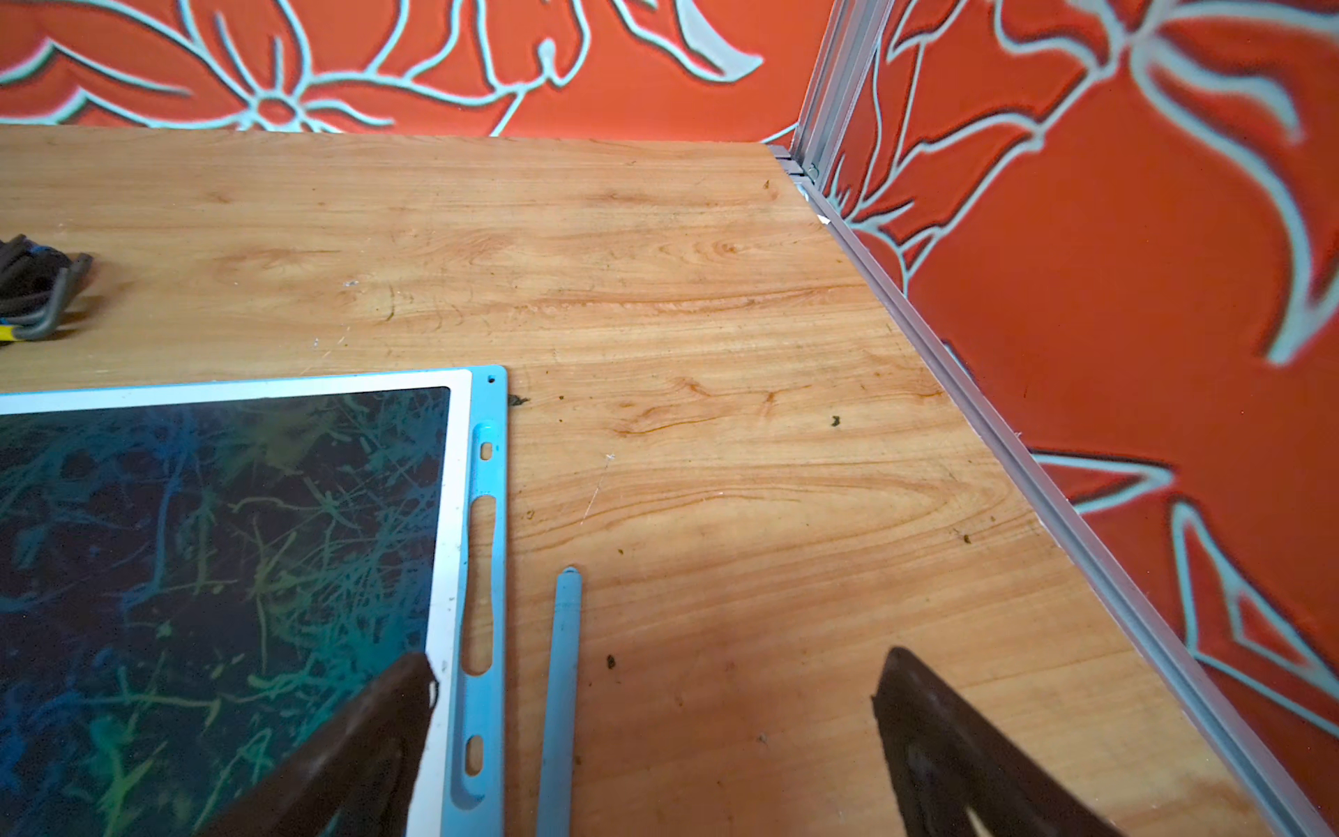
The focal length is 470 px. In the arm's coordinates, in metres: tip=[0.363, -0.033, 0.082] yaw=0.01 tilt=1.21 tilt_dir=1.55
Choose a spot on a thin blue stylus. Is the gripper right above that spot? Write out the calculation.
Thin blue stylus: pixel (560, 713)
Spot straight below the gripper: (640, 743)
Gap right in the image ≈ -0.025 m
Gap up in the image ≈ 0.006 m
Image right, in the arm's axes = (cos(yaw), sin(yaw)) = (cos(0.01), sin(0.01)) = (1.000, 0.010)
Image up, in the arm's axes = (-sin(yaw), cos(yaw)) = (-0.010, 1.000)
Move = gap right * image right + gap up * image up = -0.025 * (1.000, 0.010) + 0.006 * (-0.010, 1.000) = (-0.025, 0.006) m
Goal = tip + move = (0.363, -0.033) + (-0.025, 0.006) = (0.338, -0.027) m
Length of the move = sqrt((-0.025)^2 + 0.006^2) = 0.026 m
Lined up (within 0.02 m)? 0.026 >= 0.02, so no
